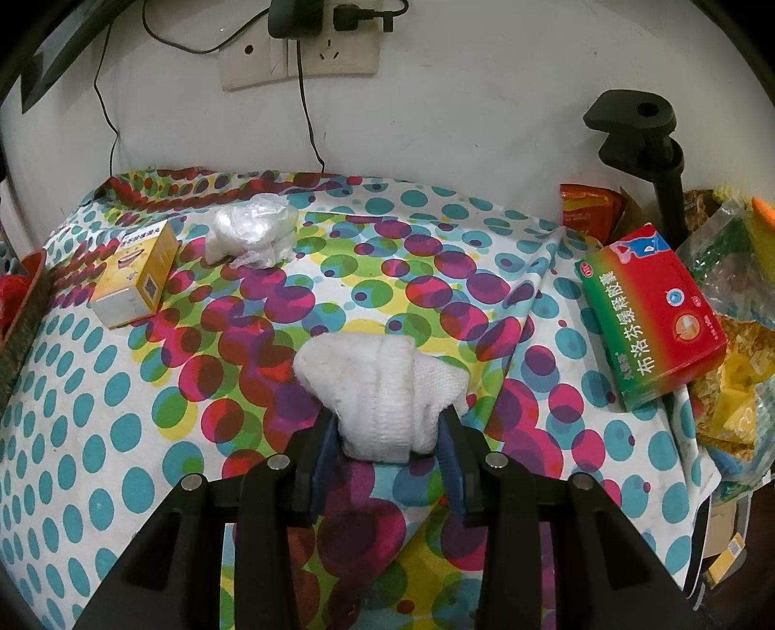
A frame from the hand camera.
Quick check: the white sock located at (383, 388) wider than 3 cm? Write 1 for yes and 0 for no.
1

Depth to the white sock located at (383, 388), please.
10.1 cm

